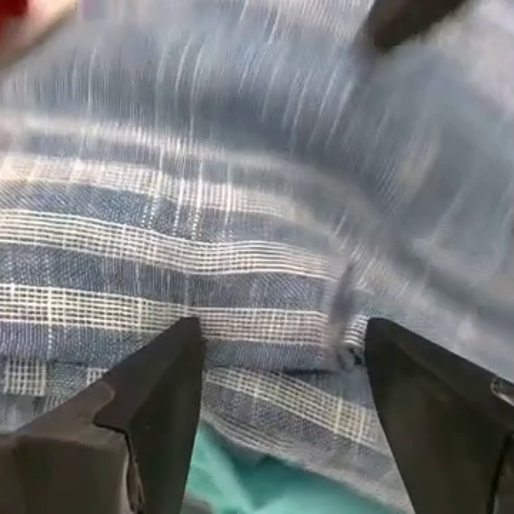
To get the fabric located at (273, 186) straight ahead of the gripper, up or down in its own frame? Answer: up
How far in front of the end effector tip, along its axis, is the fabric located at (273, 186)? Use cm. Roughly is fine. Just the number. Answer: 5
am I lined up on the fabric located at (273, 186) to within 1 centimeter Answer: No.
